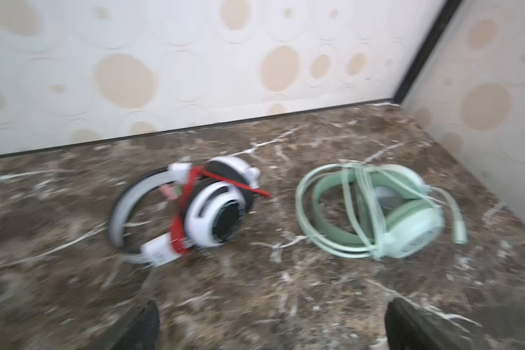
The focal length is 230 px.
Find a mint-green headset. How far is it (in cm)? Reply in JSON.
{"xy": [395, 235], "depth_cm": 34.5}
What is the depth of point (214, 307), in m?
0.325
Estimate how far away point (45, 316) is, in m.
0.296
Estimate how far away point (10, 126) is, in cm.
43.5
